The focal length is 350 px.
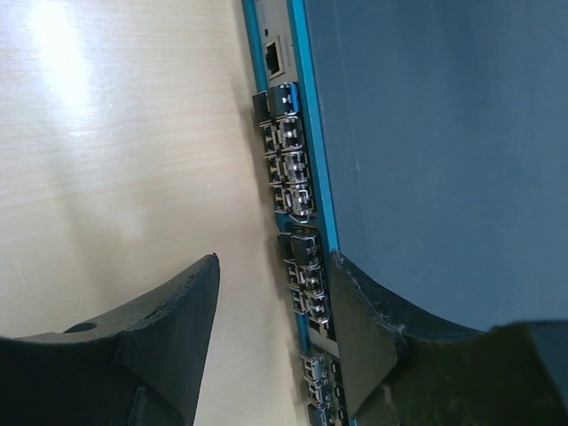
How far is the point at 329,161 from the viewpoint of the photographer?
0.484 feet

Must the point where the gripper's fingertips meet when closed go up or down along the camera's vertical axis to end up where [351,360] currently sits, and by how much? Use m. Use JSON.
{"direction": "down", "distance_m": 0.020}

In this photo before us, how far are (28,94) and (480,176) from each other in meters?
0.232

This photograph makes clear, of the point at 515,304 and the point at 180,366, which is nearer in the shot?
the point at 180,366

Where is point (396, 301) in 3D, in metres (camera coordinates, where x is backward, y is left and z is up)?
(-0.091, -0.029, -0.022)

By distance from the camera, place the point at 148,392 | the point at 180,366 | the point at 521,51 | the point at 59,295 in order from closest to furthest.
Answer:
the point at 148,392 < the point at 180,366 < the point at 59,295 < the point at 521,51

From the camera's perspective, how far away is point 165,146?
0.152 metres

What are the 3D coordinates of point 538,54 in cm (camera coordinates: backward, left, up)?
(-24.6, -17.9, 11.4)

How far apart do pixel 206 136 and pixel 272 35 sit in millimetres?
54

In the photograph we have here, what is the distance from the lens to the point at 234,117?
169mm

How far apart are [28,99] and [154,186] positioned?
53mm

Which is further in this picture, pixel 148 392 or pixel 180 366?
pixel 180 366

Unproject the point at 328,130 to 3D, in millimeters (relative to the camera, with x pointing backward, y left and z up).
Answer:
(-146, -18, 36)

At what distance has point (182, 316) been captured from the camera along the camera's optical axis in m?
0.094

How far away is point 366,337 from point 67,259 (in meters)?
0.118

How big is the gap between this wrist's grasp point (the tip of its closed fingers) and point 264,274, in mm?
35

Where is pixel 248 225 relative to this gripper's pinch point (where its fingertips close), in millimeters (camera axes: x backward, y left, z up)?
(-27, 14, 14)

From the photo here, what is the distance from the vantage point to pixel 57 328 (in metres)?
0.133

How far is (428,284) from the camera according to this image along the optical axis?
190 mm

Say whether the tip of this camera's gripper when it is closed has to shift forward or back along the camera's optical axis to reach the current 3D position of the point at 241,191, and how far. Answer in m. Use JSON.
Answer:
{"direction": "forward", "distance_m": 0.024}

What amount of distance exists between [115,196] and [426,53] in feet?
0.547

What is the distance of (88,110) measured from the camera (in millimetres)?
135

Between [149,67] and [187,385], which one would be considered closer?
[187,385]

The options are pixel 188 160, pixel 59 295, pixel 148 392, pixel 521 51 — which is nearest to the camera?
pixel 148 392

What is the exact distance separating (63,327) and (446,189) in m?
0.196

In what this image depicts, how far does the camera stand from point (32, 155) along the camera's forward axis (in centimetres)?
12.6

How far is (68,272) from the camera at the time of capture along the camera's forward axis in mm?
135
